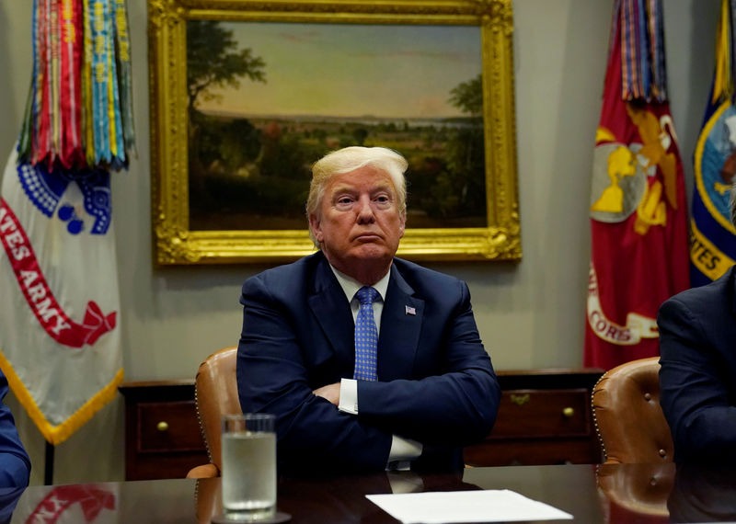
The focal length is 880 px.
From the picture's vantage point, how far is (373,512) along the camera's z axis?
4.65ft

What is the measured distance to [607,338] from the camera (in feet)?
14.8

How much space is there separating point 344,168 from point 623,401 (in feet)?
3.44

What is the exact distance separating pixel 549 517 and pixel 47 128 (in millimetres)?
3265

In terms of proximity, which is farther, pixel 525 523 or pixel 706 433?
pixel 706 433

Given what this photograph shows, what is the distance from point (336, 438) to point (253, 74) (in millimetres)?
2808

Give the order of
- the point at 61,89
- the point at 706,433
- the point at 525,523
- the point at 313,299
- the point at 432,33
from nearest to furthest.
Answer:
the point at 525,523 < the point at 706,433 < the point at 313,299 < the point at 61,89 < the point at 432,33

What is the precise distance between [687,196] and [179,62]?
9.13 ft

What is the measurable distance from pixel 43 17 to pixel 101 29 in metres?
0.27

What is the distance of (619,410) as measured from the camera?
243 centimetres

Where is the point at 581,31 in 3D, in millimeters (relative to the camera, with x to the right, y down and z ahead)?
(1180, -1271, 4871)

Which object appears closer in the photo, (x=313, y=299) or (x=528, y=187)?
(x=313, y=299)

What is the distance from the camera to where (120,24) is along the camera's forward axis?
13.3 ft

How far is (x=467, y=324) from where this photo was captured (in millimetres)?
2660

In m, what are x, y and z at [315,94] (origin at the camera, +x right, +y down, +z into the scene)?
(-0.28, -0.88, 4.62)

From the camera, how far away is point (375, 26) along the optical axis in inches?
185

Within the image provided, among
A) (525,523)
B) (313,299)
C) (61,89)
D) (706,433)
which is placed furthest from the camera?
(61,89)

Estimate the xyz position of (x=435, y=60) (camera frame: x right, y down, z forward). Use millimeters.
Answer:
(364, -1087, 4754)

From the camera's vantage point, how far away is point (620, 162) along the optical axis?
4574 millimetres

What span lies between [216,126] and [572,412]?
226 centimetres

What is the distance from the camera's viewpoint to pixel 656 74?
14.9 feet

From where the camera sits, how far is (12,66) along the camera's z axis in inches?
175

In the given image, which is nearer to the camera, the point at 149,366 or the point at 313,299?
the point at 313,299
